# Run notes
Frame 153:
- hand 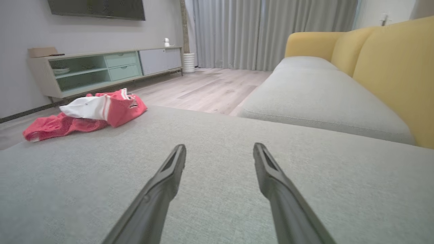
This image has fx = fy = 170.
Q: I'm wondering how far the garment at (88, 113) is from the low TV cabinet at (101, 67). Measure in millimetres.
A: 1968 millimetres.
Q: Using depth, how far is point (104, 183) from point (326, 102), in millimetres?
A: 685 millimetres.
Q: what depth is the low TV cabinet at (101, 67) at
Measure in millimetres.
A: 1886 millimetres.
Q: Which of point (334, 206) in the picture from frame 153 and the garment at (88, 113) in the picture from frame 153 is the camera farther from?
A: The garment at (88, 113) in the picture from frame 153.
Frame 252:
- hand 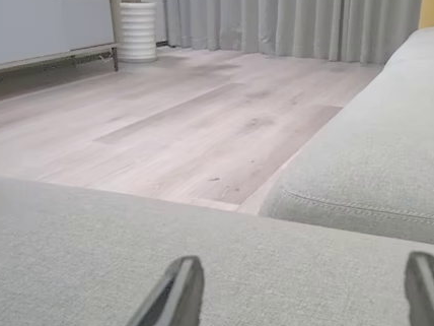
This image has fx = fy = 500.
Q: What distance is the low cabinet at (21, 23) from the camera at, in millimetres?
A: 2570 millimetres.
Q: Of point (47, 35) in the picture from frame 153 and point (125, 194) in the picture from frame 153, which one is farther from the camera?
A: Point (47, 35) in the picture from frame 153.
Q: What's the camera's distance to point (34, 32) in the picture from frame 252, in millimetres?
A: 2644 millimetres.
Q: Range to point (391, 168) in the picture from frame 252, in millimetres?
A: 600 millimetres.
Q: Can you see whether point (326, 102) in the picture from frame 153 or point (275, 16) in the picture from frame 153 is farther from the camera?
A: Point (275, 16) in the picture from frame 153.
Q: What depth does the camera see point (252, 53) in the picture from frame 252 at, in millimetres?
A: 4045 millimetres.
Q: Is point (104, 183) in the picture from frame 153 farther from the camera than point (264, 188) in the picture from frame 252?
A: No.
